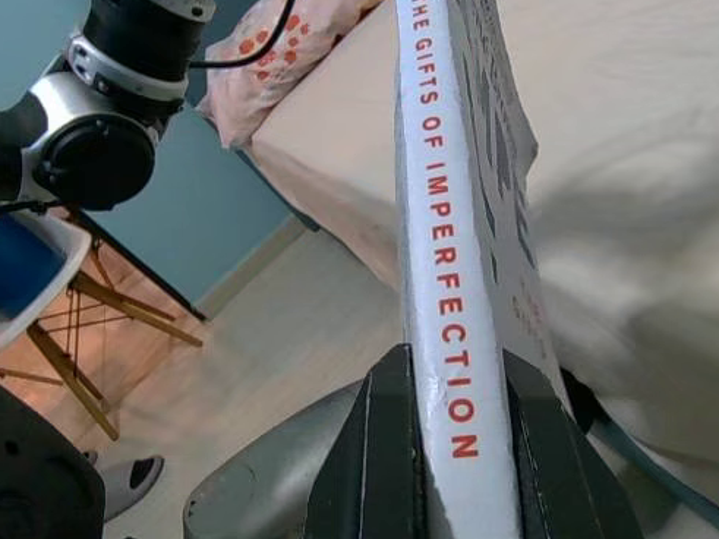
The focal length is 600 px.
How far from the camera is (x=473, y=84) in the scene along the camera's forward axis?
0.463 feet

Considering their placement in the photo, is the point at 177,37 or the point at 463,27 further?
the point at 177,37

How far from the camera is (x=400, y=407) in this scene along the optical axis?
3.09 inches

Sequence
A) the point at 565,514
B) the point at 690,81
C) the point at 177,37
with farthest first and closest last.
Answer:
the point at 690,81 > the point at 177,37 > the point at 565,514

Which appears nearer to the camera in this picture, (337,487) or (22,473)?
(337,487)

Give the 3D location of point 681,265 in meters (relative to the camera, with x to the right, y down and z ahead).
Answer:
(0.200, -0.002, 0.357)

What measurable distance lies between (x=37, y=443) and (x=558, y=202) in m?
0.40

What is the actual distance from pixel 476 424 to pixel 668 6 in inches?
25.21

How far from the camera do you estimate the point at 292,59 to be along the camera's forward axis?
1.33 m

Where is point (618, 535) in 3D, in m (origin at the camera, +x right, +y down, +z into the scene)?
(0.028, 0.029, 0.062)

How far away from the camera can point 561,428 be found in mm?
74

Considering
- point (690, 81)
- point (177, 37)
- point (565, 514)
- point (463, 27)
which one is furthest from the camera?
point (690, 81)

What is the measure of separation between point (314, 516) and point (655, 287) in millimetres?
355

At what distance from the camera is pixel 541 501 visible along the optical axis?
2.58 inches

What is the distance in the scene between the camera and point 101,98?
33.6cm

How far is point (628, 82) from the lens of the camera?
0.52 meters

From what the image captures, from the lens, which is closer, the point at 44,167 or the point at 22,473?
the point at 22,473

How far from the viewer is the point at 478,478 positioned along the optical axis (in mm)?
71

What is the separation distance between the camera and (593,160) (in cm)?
48.0

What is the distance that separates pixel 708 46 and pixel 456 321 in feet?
1.70

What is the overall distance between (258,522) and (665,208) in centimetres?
34.7

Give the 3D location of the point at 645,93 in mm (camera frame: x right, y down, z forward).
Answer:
(242, -150, 493)

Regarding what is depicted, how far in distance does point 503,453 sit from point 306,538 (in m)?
0.03
